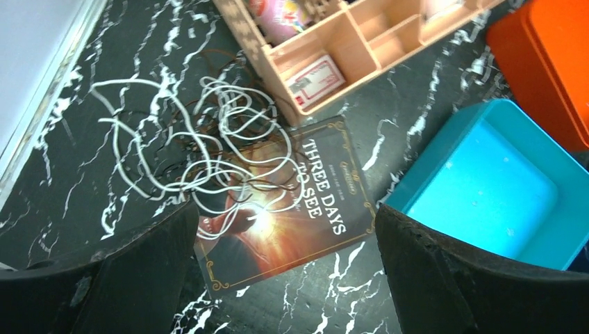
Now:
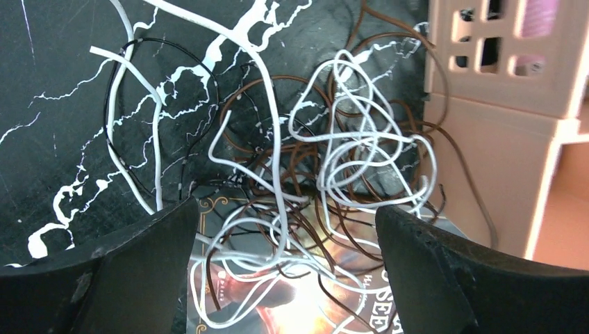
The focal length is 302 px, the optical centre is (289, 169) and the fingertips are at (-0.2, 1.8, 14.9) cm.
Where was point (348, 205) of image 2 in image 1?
[246, 139]
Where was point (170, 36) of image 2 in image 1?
[133, 108]
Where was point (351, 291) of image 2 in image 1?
[287, 199]
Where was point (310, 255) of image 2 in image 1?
[250, 185]
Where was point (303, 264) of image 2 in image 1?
[246, 191]
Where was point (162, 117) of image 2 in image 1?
[142, 147]
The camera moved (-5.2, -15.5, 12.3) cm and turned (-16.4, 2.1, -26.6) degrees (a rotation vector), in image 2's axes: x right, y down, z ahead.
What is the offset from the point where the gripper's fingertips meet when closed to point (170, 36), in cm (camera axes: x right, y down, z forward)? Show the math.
Same point in image 1: (133, 108)
Lens distortion: small
Corrected for the turn = (133, 108) rotated by (16.4, -2.1, 26.6) degrees = (168, -71)
Disparity in y = -71 - 36 = -107 px
Pixels from centre = -71 - 169 = -240 px
Depth = (focal length * move down - pixels from centre * move ahead) / disparity = (302 * (-15.5) - (-240) * 12.3) / (-107) = (-4681 - (-2952)) / (-107) = -1729 / (-107) = 16.2 cm
Right of the camera = (x - centre x) * depth / focal length = (170 - 289) * 16.2 / 302 = -6.4 cm
Down from the camera = (y - centre y) * depth / focal length = (36 - 169) * 16.2 / 302 = -7.1 cm
Offset = (right, down, depth) - fingertips = (-6.4, -7.1, 16.2) - (-0.2, 1.8, 14.9) = (-6.2, -8.9, 1.3) cm
Between the fingers? no
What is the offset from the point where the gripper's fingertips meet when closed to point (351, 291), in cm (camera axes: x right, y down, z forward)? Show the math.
Same point in image 1: (287, 199)
Lens distortion: small
Corrected for the turn = (287, 199) rotated by (16.4, -2.1, 26.6) degrees = (283, 108)
Disparity in y = 108 - 291 = -183 px
Pixels from centre = 108 - 169 = -61 px
Depth = (focal length * move down - pixels from centre * move ahead) / disparity = (302 * (-15.5) - (-61) * 12.3) / (-183) = (-4681 - (-750.3)) / (-183) = -3930.7 / (-183) = 21.5 cm
Right of the camera = (x - centre x) * depth / focal length = (351 - 289) * 21.5 / 302 = 4.4 cm
Down from the camera = (y - centre y) * depth / focal length = (291 - 169) * 21.5 / 302 = 8.7 cm
Offset = (right, down, depth) - fingertips = (4.4, 8.7, 21.5) - (-0.2, 1.8, 14.9) = (4.6, 6.9, 6.6) cm
Between the fingers? no
